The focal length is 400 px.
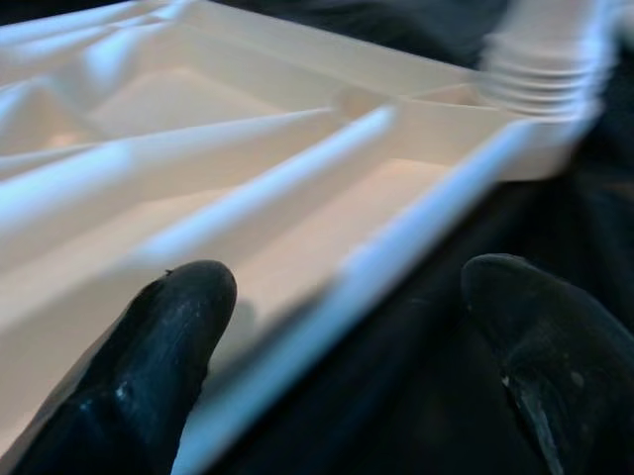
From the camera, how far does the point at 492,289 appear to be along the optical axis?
0.292 feet

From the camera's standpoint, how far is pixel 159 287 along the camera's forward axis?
0.08 metres

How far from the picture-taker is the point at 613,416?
0.06m

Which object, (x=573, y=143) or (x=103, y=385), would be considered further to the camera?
(x=573, y=143)

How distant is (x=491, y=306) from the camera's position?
8.9 centimetres

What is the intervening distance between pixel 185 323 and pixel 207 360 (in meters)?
0.02

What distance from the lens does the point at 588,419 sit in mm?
61

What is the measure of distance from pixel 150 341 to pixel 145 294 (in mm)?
15

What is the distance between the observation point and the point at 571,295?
71 mm

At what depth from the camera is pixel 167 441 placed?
69 mm

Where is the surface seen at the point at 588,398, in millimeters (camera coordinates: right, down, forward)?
(42, 25, 61)

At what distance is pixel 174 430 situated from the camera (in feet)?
0.24

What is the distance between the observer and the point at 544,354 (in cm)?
7.0

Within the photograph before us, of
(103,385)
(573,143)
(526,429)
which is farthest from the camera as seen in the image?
(573,143)

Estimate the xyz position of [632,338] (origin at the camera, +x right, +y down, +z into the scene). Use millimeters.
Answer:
(51, 17, 65)

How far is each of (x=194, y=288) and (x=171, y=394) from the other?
0.068ft

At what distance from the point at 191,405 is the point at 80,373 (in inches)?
0.99

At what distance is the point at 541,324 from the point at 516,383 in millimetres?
14

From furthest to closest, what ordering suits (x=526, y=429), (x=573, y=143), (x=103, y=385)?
(x=573, y=143) > (x=526, y=429) > (x=103, y=385)

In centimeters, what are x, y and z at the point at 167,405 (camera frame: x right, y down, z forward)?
(-2.6, 3.0, 7.0)

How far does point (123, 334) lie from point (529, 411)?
74 mm

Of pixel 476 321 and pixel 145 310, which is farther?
pixel 476 321
